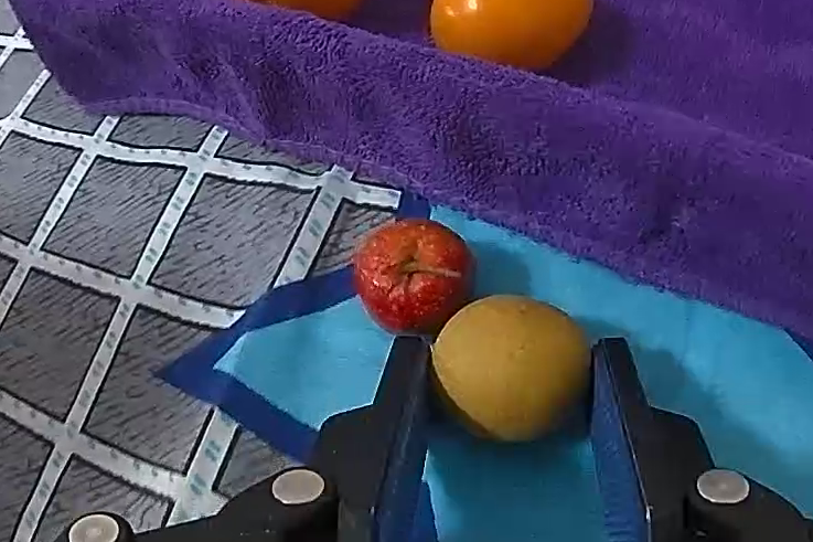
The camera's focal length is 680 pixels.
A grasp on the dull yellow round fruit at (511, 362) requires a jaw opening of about one inch.
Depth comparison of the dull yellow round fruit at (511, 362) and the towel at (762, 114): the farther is the towel.
